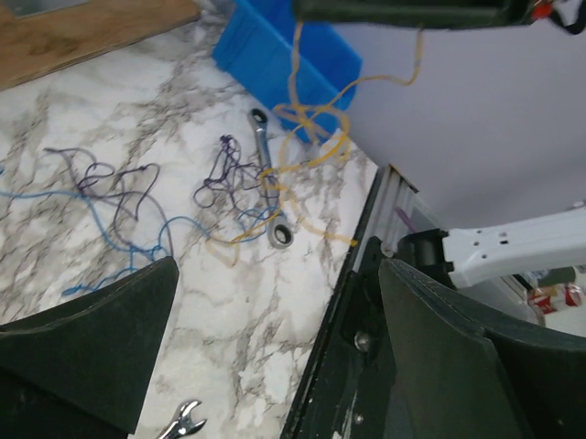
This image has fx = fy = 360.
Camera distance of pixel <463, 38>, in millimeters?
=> 555 mm from the camera.
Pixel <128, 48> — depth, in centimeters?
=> It's roughly 47.5 cm from the lens.
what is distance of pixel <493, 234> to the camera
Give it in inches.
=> Around 16.4 in.
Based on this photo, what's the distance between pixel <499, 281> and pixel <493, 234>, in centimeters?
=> roughly 48.4 cm
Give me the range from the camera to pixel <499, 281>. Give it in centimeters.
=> Depth: 82.1 cm.
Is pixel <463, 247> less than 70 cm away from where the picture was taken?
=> Yes.
